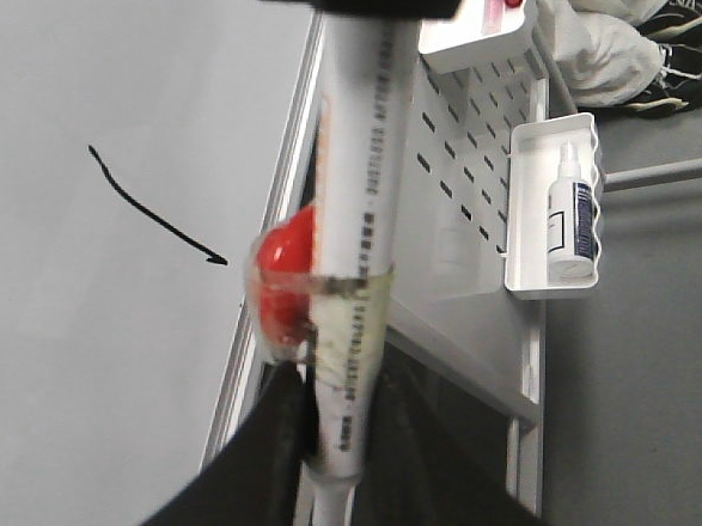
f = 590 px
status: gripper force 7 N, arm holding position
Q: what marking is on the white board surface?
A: There's a single short dark line drawn diagonally on it.
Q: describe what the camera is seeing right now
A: A blurry white marker with printed text is held up close in front of a tilted whiteboard, with a red object behind it and a white tray holding a small bottle off to the right.
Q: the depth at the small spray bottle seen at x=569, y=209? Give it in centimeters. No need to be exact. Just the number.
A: 57
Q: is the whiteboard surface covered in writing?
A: No, it's mostly blank.
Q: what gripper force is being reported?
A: 7 N
